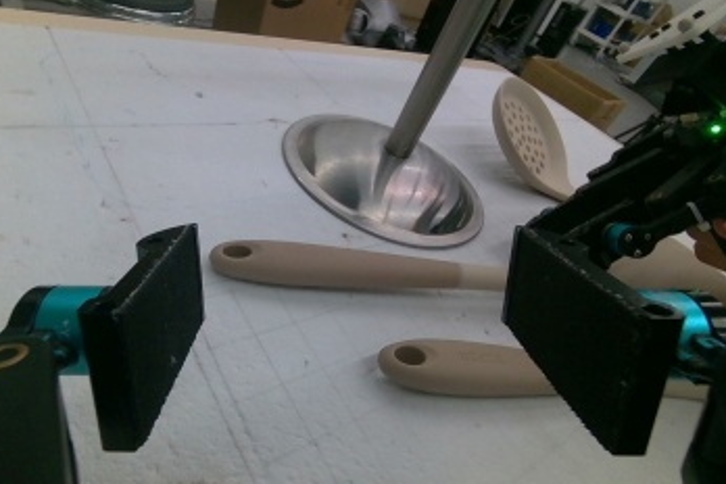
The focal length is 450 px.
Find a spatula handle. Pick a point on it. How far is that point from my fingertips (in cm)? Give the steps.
Where the fingertips would meet: pixel (349, 263), depth ≈ 11.4 cm
Spatula handle: pixel (272, 261), depth ≈ 20.5 cm
Ahead = object depth − fingertip depth = 20.5 − 11.4 = 9.1 cm
Right of the fingertips ≈ -2.7 cm
Down from the fingertips ≈ 0.5 cm
Total distance = √(ahead² + right² + down²) = √(9.1² + (-2.7)² + 0.5²) = 9.5 cm
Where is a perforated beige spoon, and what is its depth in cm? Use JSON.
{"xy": [526, 132], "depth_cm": 39.7}
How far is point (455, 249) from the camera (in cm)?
28.1
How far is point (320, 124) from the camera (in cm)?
33.9
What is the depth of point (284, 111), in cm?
34.6
